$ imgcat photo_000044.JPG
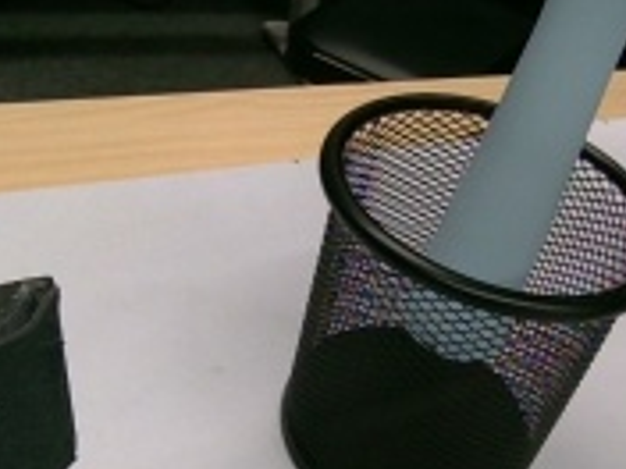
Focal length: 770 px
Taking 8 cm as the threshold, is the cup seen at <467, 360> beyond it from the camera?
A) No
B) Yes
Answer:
B) Yes
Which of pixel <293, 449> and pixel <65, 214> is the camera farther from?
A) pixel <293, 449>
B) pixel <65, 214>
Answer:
B) pixel <65, 214>
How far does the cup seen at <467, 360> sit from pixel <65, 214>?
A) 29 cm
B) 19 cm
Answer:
B) 19 cm
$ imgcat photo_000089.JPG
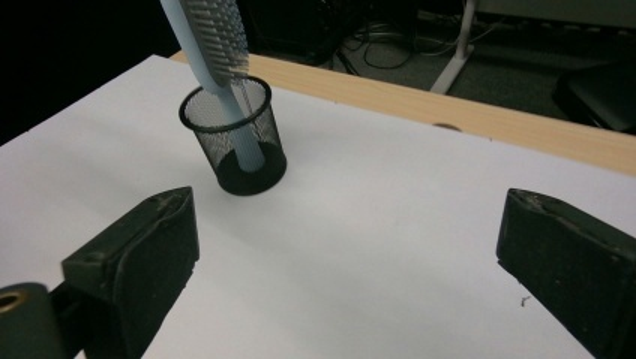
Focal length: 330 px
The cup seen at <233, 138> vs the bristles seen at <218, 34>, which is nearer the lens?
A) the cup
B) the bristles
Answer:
B) the bristles
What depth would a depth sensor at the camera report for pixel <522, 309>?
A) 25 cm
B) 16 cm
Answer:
A) 25 cm
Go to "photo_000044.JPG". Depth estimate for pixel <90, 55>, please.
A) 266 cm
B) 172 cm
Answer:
B) 172 cm
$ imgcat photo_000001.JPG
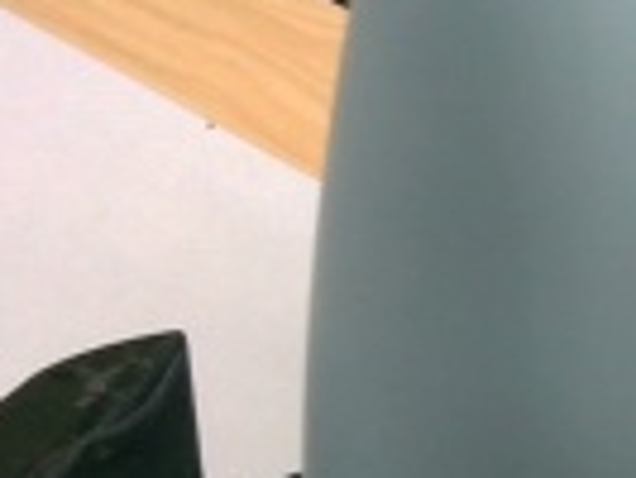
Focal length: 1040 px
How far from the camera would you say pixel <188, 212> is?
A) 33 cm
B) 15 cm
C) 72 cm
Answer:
A) 33 cm
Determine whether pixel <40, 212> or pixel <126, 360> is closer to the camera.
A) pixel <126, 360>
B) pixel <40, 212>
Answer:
A) pixel <126, 360>
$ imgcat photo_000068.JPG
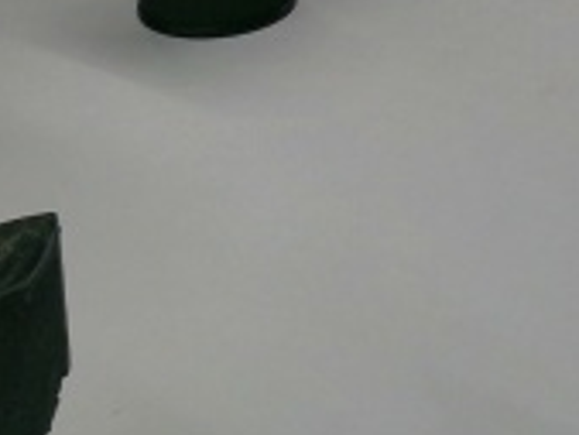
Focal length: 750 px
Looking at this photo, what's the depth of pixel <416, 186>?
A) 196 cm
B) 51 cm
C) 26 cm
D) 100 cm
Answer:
C) 26 cm
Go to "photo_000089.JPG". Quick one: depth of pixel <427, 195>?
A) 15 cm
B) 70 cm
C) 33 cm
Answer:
C) 33 cm
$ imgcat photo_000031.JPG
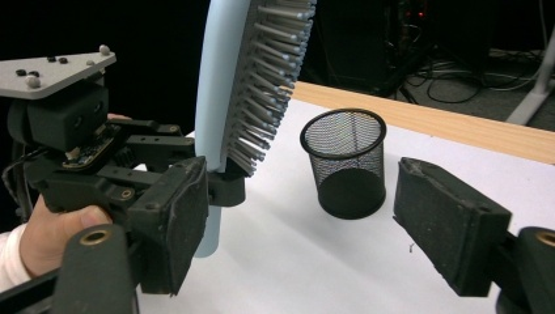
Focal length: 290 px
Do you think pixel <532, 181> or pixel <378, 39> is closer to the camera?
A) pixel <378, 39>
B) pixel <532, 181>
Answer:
B) pixel <532, 181>
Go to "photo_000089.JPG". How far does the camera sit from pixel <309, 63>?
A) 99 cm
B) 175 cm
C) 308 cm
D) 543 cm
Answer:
B) 175 cm
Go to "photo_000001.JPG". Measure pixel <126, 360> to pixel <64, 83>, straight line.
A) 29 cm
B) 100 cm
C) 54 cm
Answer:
A) 29 cm
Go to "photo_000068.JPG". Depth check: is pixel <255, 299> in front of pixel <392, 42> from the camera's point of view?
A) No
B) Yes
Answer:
B) Yes
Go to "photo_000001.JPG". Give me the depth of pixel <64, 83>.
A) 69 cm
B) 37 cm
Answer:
B) 37 cm
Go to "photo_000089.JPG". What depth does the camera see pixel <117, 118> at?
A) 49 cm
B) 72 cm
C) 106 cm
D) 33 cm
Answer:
A) 49 cm
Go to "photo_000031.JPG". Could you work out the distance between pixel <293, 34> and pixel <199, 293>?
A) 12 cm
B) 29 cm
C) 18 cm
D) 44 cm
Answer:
B) 29 cm
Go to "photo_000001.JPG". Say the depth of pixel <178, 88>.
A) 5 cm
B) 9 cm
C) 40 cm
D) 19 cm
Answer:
C) 40 cm
